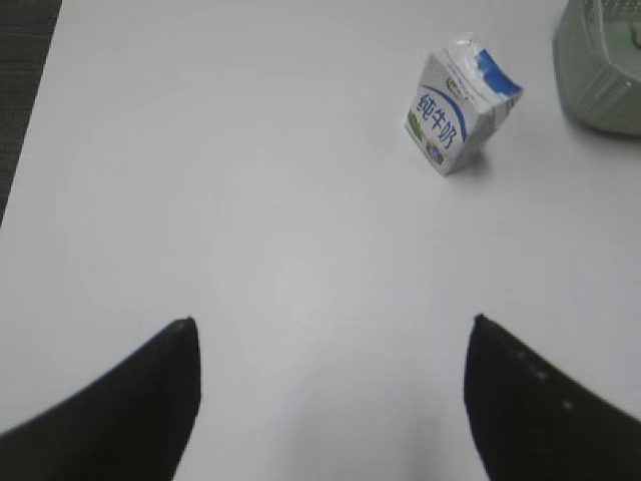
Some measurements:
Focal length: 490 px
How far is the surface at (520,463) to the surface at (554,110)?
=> Around 430 millimetres.
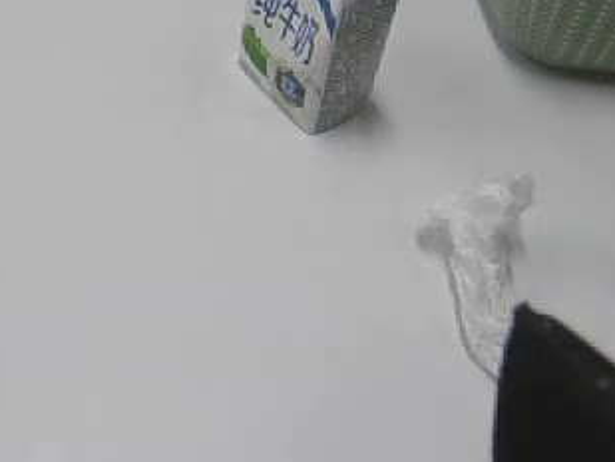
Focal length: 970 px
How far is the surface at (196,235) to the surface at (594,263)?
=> Around 180 millimetres.
